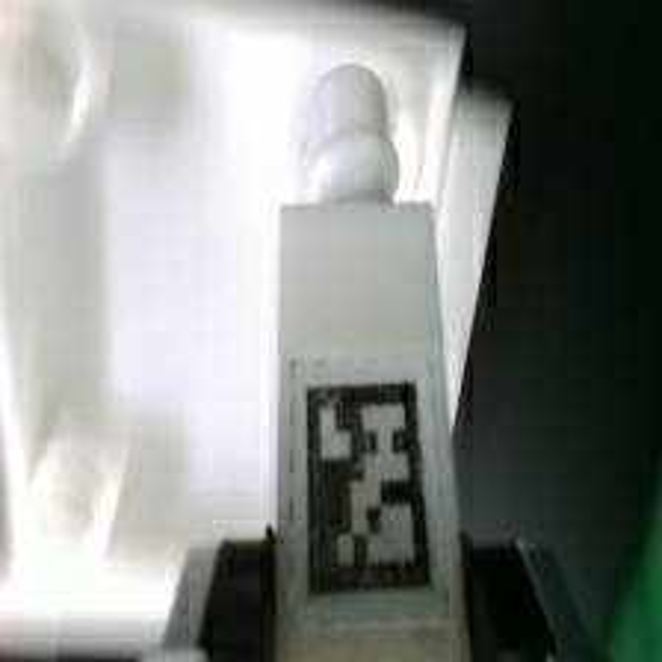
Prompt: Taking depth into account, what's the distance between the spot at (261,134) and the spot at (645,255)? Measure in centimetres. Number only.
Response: 19.5

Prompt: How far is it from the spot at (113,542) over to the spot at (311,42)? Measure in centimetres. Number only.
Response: 17.3

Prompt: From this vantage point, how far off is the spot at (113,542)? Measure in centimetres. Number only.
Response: 24.2

